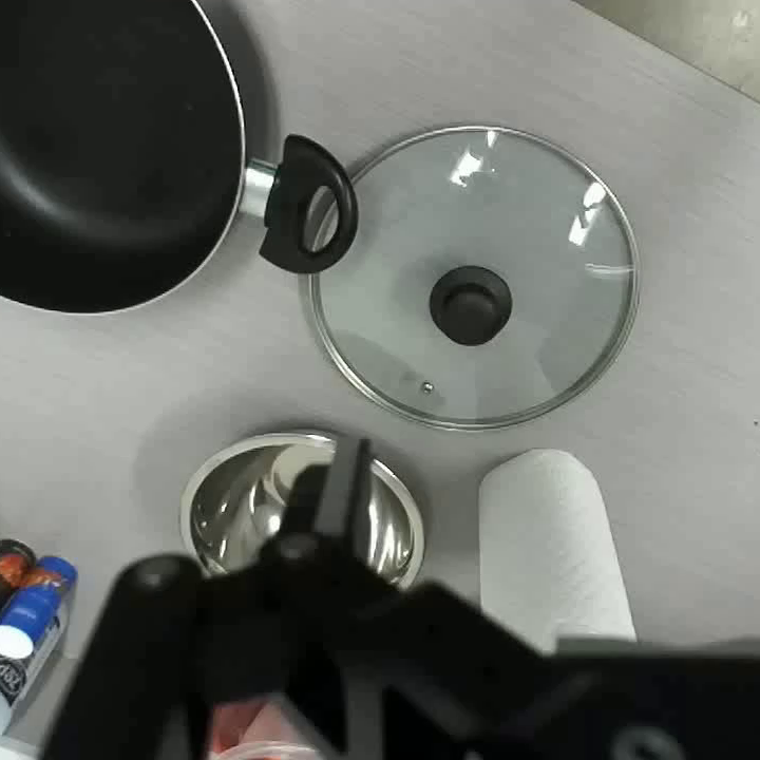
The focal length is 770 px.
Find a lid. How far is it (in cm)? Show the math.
Pixel: (537, 222)
Edge pixels: (413, 421), (541, 138)
Span in pixels = sqrt((541 - 413)**2 + (421 - 138)**2) = 311 px
Actual span ~ 24.7 cm
Distance from the camera = focal length * actual span / span in pixels = 770 * 24.7 / 311 = 61.2 cm
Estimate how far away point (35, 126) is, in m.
0.548
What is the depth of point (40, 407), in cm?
67.8
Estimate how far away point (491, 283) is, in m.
0.546
